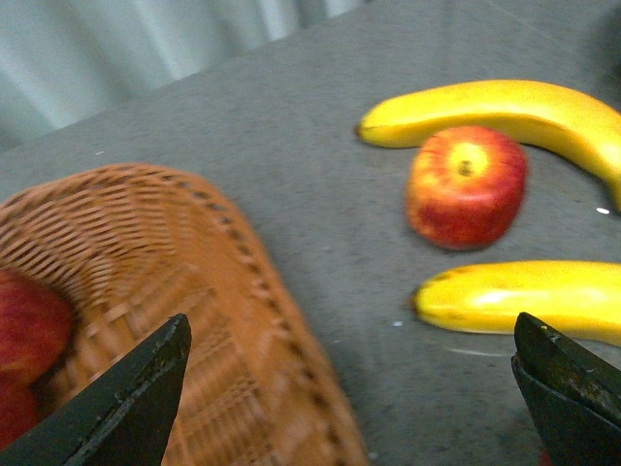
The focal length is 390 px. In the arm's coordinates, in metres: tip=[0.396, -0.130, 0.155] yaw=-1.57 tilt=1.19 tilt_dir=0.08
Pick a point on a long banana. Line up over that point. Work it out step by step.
Long banana: at (557, 118)
Going straight down, the gripper lands at: (372, 428)
Offset right in the picture: about 0.142 m
Offset up in the picture: about 0.176 m
Picture right, in the arm's axes = (cos(yaw), sin(yaw)) = (cos(-1.57), sin(-1.57)) = (0.001, -1.000)
Picture up, in the arm's axes = (-sin(yaw), cos(yaw)) = (1.000, 0.001)
Move = offset right * picture right + offset up * picture up = 0.142 * (0.001, -1.000) + 0.176 * (1.000, 0.001) = (0.176, -0.142) m
New position = tip + move = (0.396, -0.130) + (0.176, -0.142) = (0.572, -0.272) m
Length of the move = sqrt(0.176^2 + (-0.142)^2) = 0.226 m
Lined up before moving (within 0.02 m)? 0.226 >= 0.02, so no
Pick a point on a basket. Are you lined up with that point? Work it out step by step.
Basket: at (141, 243)
Going straight down, the gripper lands at: (372, 428)
Offset right in the picture: about -0.152 m
Offset up in the picture: about 0.121 m
Picture right, in the arm's axes = (cos(yaw), sin(yaw)) = (cos(-1.57), sin(-1.57)) = (0.001, -1.000)
Picture up, in the arm's axes = (-sin(yaw), cos(yaw)) = (1.000, 0.001)
Move = offset right * picture right + offset up * picture up = -0.152 * (0.001, -1.000) + 0.121 * (1.000, 0.001) = (0.121, 0.152) m
New position = tip + move = (0.396, -0.130) + (0.121, 0.152) = (0.517, 0.022) m
Length of the move = sqrt(0.121^2 + 0.152^2) = 0.194 m
Lined up (within 0.02 m)? 0.194 >= 0.02, so no
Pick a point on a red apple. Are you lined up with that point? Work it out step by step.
Red apple: at (35, 316)
Going straight down, the gripper lands at: (372, 428)
Offset right in the picture: about -0.183 m
Offset up in the picture: about 0.053 m
Picture right, in the arm's axes = (cos(yaw), sin(yaw)) = (cos(-1.57), sin(-1.57)) = (0.001, -1.000)
Picture up, in the arm's axes = (-sin(yaw), cos(yaw)) = (1.000, 0.001)
Move = offset right * picture right + offset up * picture up = -0.183 * (0.001, -1.000) + 0.053 * (1.000, 0.001) = (0.053, 0.183) m
New position = tip + move = (0.396, -0.130) + (0.053, 0.183) = (0.449, 0.053) m
Length of the move = sqrt(0.053^2 + 0.183^2) = 0.191 m
Lined up (within 0.02 m)? 0.191 >= 0.02, so no
